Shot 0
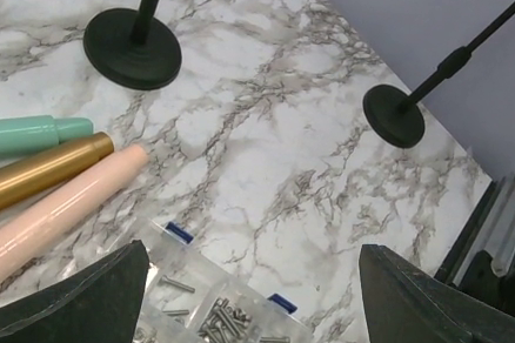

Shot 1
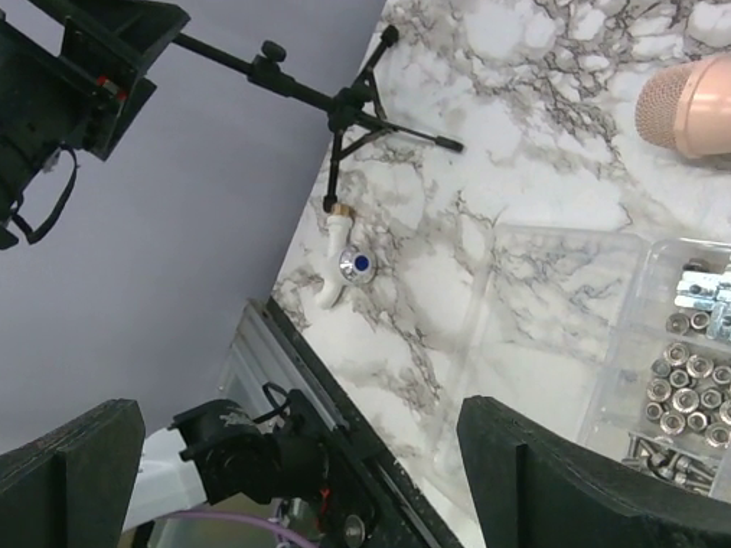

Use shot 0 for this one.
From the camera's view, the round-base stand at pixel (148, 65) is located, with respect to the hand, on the left.
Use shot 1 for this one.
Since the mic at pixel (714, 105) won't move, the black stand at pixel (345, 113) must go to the right in the image to meet it.
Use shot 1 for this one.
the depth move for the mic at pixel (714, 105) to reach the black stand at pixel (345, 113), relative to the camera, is farther
